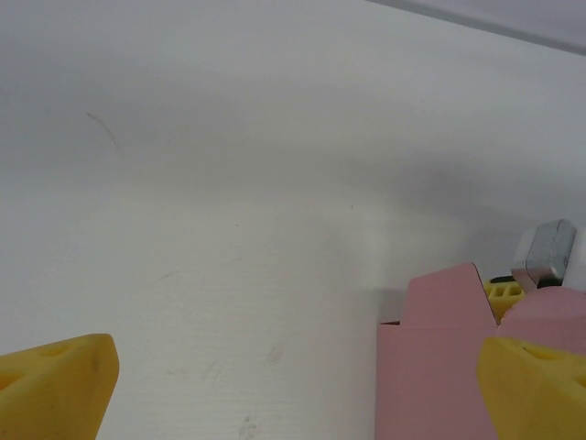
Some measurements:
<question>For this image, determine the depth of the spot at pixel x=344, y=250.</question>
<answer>Roughly 31.6 centimeters.</answer>
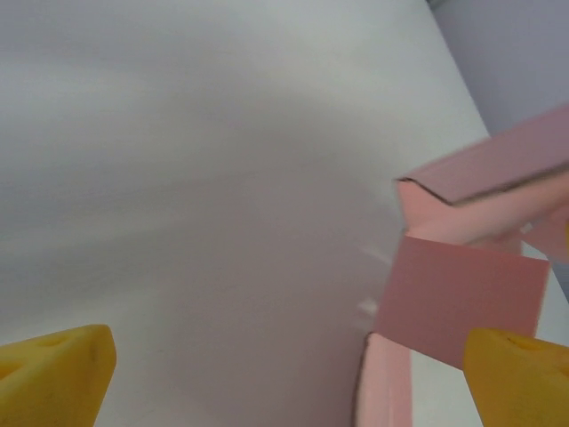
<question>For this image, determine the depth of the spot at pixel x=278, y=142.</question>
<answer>Roughly 26.9 centimeters.</answer>
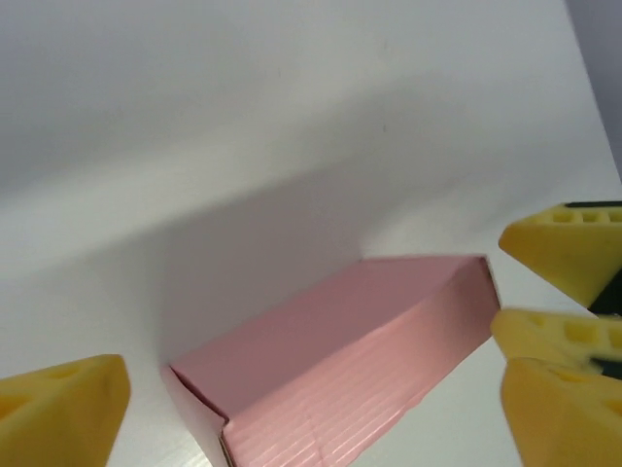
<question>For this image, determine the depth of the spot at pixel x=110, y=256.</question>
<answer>Roughly 19.6 centimeters.</answer>
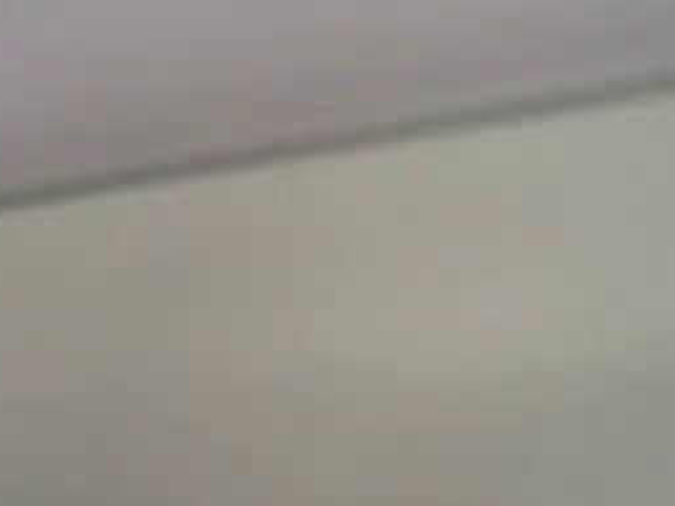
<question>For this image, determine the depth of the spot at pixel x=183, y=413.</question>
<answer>Roughly 45.2 centimeters.</answer>
